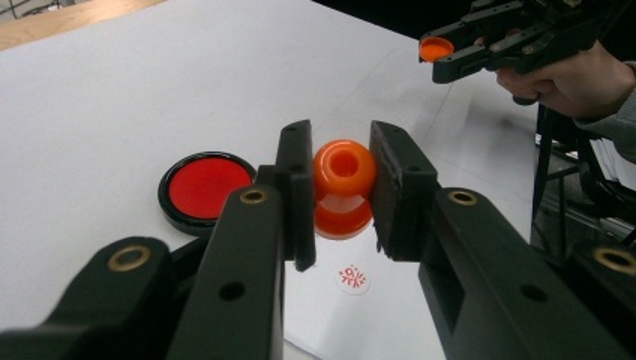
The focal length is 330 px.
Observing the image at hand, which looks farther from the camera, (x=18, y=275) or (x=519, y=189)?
(x=519, y=189)

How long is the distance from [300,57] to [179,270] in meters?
0.365

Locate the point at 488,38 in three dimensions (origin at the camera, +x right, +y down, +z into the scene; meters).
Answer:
(0.152, -0.127, 0.288)

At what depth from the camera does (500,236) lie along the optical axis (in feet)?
0.202

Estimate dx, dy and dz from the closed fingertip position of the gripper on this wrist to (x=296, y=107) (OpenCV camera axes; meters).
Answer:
(-0.026, -0.068, 0.216)

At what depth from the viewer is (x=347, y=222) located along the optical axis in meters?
0.102

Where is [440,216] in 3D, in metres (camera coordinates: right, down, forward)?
(0.027, 0.008, 0.071)

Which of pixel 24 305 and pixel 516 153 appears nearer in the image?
pixel 24 305

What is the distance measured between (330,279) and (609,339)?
0.564 feet

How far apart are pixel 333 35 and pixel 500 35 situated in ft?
0.742

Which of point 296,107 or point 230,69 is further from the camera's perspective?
point 230,69

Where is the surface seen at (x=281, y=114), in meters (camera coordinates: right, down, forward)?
(-0.035, -0.063, 0.312)

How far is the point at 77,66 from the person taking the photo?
0.309 m

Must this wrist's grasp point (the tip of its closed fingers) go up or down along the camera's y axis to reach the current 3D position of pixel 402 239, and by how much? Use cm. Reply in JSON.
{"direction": "down", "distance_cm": 2.0}

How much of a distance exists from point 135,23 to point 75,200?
265mm

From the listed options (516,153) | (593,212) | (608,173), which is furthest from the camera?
(593,212)

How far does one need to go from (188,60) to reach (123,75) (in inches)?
2.60

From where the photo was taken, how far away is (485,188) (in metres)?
0.289

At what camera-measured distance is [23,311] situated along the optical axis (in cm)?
16.7

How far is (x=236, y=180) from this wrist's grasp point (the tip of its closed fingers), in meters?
0.140

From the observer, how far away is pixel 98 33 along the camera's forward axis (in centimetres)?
35.3

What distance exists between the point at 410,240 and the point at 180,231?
172mm

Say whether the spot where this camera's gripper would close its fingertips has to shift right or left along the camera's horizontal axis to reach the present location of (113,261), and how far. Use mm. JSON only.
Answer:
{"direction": "left", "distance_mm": 40}

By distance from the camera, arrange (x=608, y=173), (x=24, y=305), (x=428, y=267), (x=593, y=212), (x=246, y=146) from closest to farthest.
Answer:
(x=428, y=267)
(x=24, y=305)
(x=246, y=146)
(x=608, y=173)
(x=593, y=212)

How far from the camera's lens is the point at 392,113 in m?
0.344

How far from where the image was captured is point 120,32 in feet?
1.190

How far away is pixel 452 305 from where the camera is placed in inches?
2.70
